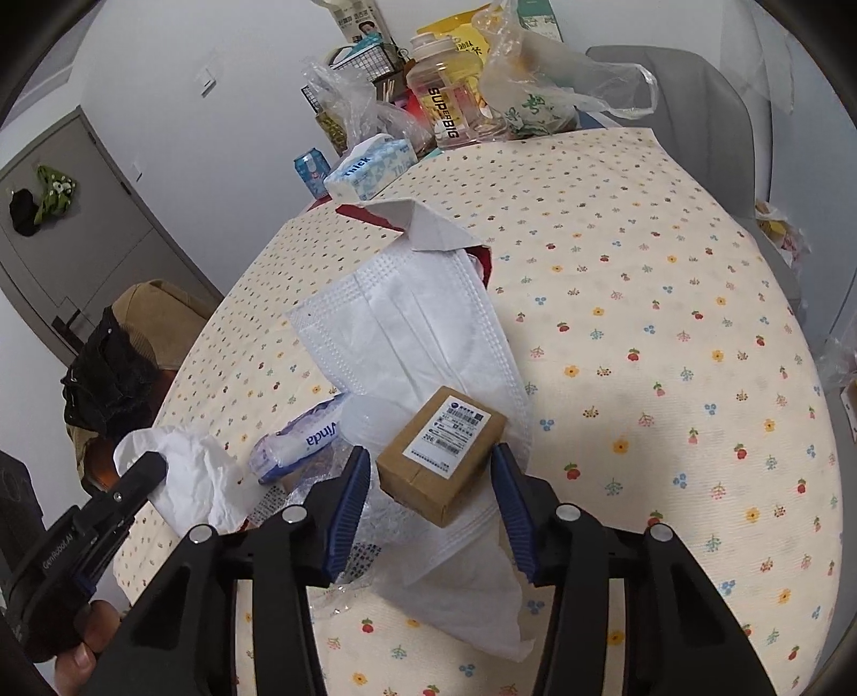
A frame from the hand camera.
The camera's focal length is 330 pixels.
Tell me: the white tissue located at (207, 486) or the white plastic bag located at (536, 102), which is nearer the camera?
The white tissue
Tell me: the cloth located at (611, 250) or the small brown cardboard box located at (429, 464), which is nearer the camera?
The small brown cardboard box
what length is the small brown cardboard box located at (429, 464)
4.7 cm
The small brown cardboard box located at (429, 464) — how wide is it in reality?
3.2 cm
